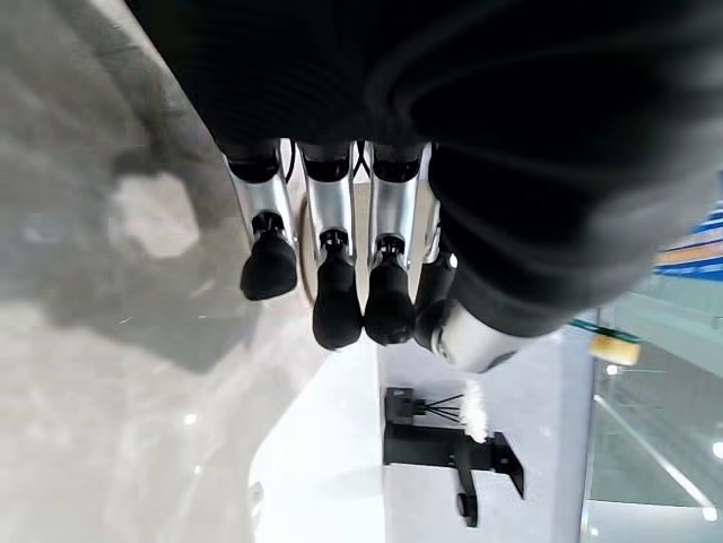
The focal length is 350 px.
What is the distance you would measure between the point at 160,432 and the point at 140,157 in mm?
105

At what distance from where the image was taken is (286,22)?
0.171 ft

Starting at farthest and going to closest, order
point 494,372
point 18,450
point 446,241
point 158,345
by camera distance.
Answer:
point 494,372 > point 158,345 > point 18,450 > point 446,241

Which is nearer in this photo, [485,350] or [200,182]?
[485,350]

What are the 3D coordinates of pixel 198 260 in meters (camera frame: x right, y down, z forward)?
(-0.074, -0.015, 0.153)

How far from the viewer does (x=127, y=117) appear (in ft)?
0.383

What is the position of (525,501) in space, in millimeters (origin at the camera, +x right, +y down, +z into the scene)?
(268, 351, 598)

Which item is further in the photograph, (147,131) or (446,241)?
(147,131)

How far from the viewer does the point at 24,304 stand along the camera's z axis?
0.099 metres

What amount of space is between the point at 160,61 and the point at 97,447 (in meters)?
0.136

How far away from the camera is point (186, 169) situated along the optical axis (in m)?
0.143

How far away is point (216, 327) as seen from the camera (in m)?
0.168

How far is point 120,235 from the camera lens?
0.119m

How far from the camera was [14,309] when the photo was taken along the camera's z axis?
0.322 ft

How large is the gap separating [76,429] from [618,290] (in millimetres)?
153

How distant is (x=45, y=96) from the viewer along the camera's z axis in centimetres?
9.5

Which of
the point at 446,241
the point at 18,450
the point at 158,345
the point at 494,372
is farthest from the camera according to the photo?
the point at 494,372

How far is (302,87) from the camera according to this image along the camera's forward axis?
0.063m

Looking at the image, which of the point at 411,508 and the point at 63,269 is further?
the point at 411,508

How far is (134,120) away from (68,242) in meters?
0.047

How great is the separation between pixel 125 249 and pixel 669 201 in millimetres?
145

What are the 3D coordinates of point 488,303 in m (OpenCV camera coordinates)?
(0.026, 0.002, 0.076)

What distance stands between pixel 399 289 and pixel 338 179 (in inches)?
1.83
